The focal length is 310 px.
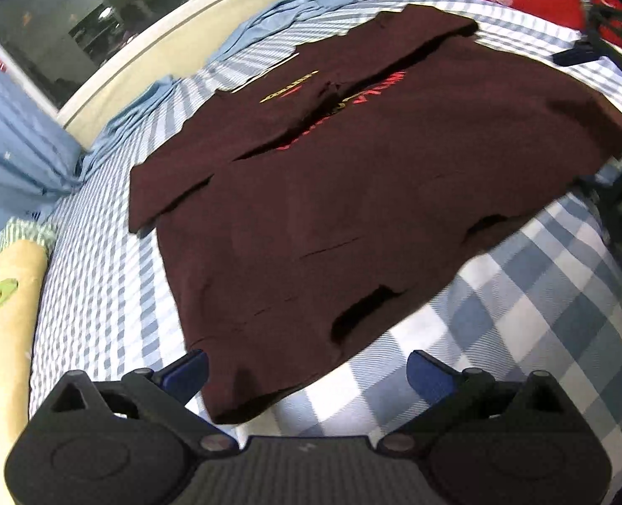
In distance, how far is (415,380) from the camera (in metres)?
0.12

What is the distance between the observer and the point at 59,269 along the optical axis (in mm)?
590

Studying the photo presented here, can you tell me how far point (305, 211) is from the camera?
25.6cm

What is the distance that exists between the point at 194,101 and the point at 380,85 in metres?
0.60

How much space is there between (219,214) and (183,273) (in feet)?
0.24

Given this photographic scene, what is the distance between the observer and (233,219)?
11.96 inches

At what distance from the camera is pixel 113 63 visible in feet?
3.02

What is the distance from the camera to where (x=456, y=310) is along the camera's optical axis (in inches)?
6.46

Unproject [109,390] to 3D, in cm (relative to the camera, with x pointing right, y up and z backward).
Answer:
(-6.4, -4.2, -7.6)

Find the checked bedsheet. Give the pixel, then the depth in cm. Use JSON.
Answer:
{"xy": [535, 306], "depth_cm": 14.9}

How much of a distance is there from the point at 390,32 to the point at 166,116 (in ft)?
2.29

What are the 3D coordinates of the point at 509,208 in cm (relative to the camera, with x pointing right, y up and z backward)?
(13.7, 3.3, -18.4)

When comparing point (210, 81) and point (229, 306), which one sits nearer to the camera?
point (229, 306)

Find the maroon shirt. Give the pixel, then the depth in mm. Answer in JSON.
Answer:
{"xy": [347, 196], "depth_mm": 247}

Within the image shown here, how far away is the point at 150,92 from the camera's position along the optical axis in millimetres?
1040

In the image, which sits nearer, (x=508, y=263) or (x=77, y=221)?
(x=508, y=263)

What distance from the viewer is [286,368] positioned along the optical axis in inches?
7.27

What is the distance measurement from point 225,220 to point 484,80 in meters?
0.33

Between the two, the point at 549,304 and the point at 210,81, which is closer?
the point at 549,304
